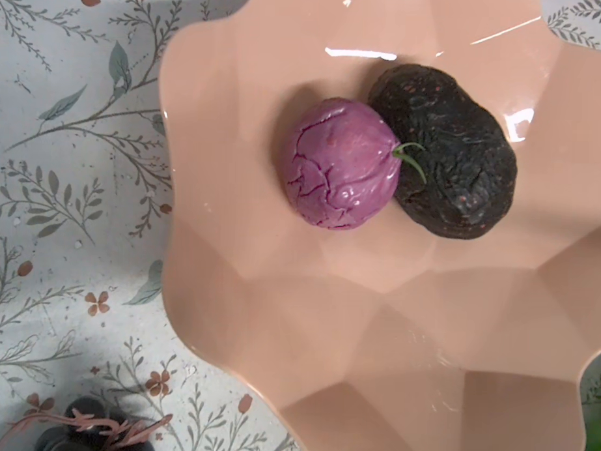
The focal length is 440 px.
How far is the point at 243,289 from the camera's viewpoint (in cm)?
20.5

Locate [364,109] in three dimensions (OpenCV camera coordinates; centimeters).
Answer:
(2.8, -4.8, 20.8)

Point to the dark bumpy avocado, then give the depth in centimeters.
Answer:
[445, 148], 21.7 centimeters

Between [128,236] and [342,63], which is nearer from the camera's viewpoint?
[128,236]

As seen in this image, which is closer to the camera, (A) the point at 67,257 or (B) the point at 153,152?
(A) the point at 67,257

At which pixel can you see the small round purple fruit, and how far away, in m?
(341, 161), 0.199 m

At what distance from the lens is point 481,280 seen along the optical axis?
258 mm

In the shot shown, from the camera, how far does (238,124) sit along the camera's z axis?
220 millimetres

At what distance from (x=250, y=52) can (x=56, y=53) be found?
0.11 metres

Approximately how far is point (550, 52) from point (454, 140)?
0.08m

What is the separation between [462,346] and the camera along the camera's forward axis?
24.2 centimetres

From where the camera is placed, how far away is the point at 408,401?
8.49 inches

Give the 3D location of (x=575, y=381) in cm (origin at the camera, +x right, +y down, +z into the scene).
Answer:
(13.2, 7.2, 22.2)

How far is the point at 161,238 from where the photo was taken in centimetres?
22.7

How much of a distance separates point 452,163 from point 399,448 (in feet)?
0.41

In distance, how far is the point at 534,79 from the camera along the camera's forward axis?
0.26 metres

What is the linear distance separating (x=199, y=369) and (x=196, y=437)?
3.3 centimetres

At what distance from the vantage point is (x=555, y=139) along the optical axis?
0.26 metres

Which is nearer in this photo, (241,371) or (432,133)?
(241,371)
